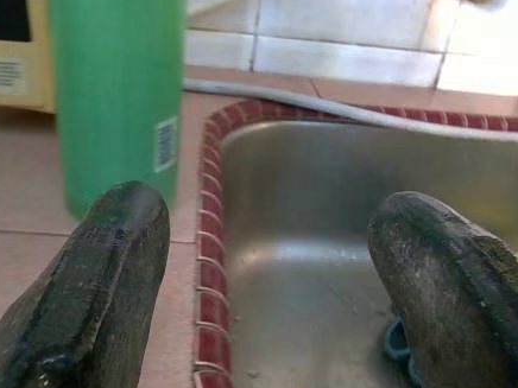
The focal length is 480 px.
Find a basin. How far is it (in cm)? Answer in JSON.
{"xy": [329, 254], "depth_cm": 46.0}
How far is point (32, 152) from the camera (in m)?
0.292
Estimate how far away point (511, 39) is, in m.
0.475
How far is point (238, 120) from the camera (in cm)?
38.3
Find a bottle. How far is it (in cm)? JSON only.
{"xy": [119, 64], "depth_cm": 19.8}
